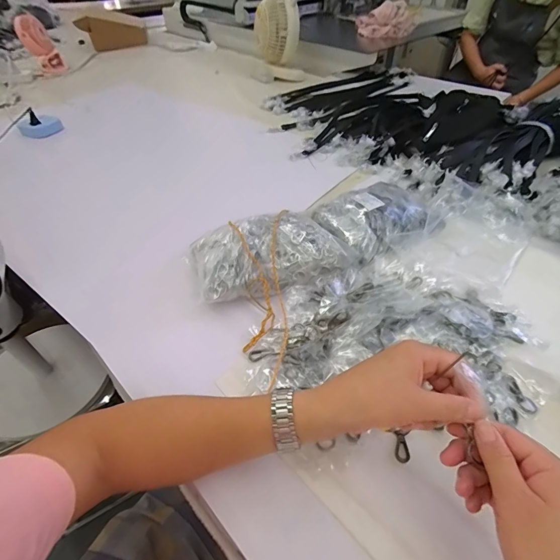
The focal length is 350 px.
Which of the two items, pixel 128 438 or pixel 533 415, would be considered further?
pixel 533 415

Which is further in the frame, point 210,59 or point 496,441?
point 210,59

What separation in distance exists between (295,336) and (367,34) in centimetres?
140.6

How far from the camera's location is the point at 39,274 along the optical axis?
1104mm

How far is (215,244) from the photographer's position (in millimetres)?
555

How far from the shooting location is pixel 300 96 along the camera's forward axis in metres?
1.215

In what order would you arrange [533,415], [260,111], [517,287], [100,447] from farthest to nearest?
[260,111]
[517,287]
[533,415]
[100,447]

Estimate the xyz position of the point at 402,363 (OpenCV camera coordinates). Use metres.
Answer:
(0.115, 0.079, 0.325)

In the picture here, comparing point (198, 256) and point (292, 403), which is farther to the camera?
point (198, 256)

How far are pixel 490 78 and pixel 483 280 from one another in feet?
4.178

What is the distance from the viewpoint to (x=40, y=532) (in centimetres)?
25.9

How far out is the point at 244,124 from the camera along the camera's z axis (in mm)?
1103

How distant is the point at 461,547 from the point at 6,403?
889mm

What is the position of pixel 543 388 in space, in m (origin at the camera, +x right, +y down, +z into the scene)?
(0.331, 0.137, 0.435)

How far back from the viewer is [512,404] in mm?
420

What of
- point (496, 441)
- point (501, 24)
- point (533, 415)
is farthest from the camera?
point (501, 24)

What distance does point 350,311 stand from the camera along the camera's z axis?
50.2 centimetres

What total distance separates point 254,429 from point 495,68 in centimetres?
168.7

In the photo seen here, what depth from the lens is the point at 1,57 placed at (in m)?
1.734

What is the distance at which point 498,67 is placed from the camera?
4.525 feet

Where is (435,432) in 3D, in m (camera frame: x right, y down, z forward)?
(0.180, 0.176, 0.401)

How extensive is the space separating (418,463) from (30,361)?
0.870 m

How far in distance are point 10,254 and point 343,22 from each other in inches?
73.45
